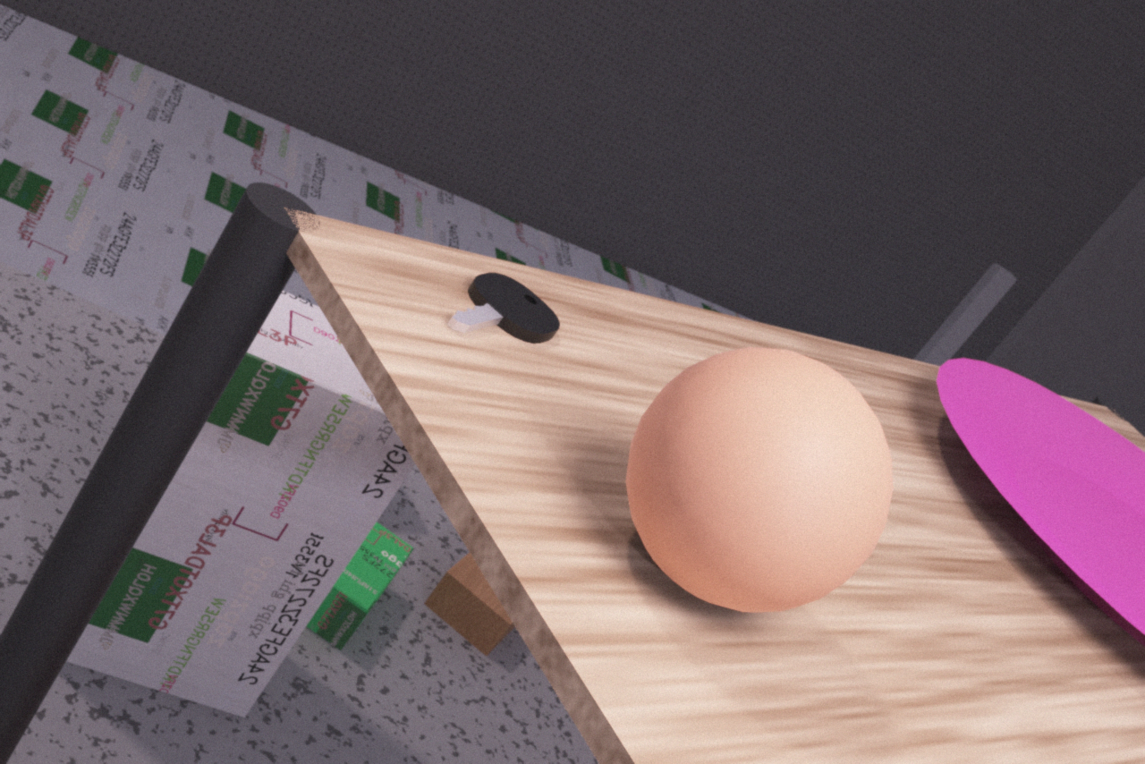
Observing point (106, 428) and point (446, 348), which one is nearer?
point (446, 348)

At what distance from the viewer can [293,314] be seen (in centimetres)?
58.2

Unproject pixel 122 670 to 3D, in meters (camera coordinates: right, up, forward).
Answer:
(-0.195, -0.125, 0.614)

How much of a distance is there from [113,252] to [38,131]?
39.2 centimetres

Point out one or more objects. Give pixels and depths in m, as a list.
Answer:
- box (252, 522): 0.581 m

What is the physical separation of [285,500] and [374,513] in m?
0.037

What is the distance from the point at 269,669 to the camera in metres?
0.626

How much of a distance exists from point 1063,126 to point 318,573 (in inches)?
162.18

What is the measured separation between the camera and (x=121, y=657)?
610mm

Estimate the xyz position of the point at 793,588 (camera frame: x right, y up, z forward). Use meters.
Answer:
(0.045, -0.042, 0.288)

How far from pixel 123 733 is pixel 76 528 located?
24.3 centimetres

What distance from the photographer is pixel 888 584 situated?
0.375 metres

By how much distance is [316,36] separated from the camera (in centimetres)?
343.0

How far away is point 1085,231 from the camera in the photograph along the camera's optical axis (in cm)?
460.1

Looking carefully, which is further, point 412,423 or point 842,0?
point 842,0

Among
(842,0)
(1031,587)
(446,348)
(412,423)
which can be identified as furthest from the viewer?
(842,0)

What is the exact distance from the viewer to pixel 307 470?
0.571 meters

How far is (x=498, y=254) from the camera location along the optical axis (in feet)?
12.002
